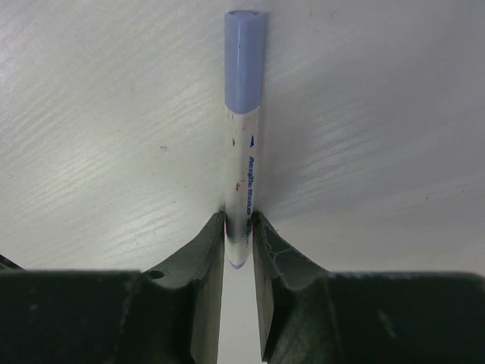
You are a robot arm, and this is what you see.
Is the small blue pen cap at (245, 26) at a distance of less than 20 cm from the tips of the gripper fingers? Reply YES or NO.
YES

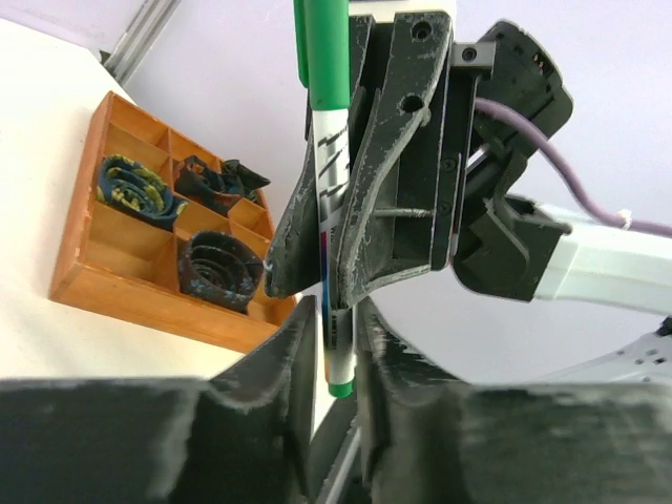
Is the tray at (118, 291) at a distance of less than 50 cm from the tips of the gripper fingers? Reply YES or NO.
YES

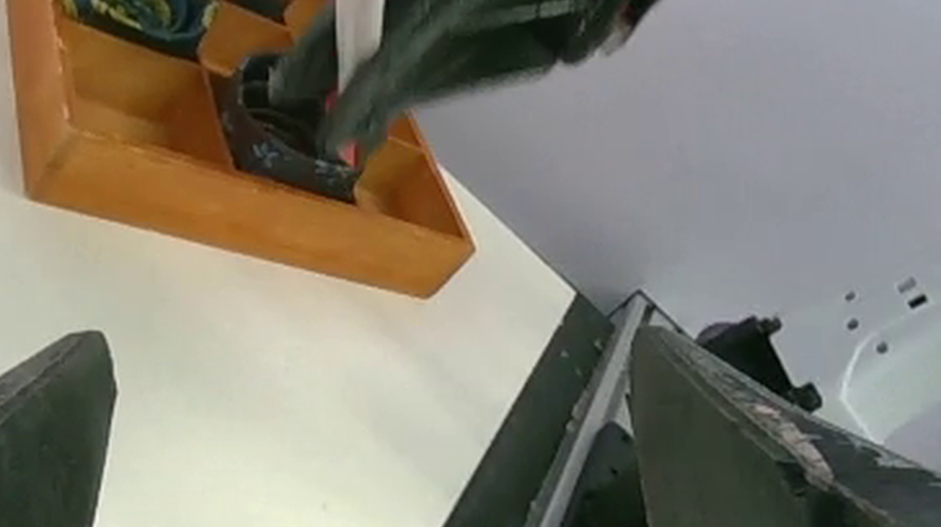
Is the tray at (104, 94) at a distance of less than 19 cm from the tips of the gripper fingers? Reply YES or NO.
NO

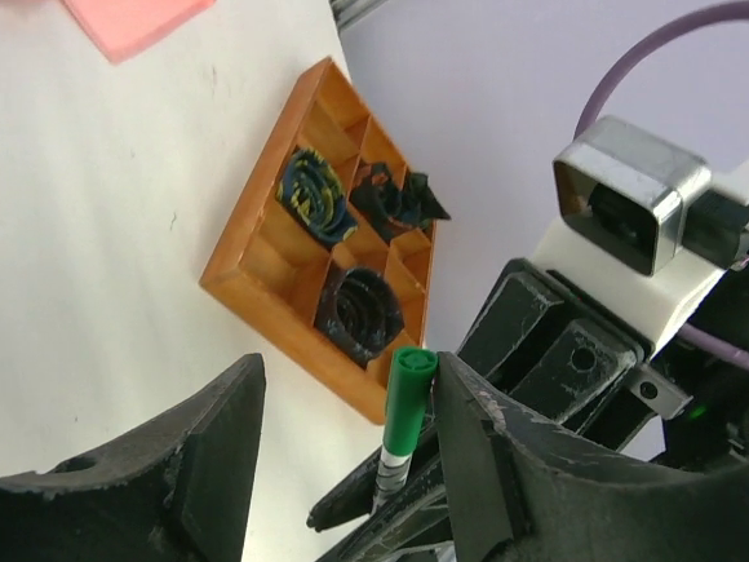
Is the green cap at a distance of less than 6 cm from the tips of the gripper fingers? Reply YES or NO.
YES

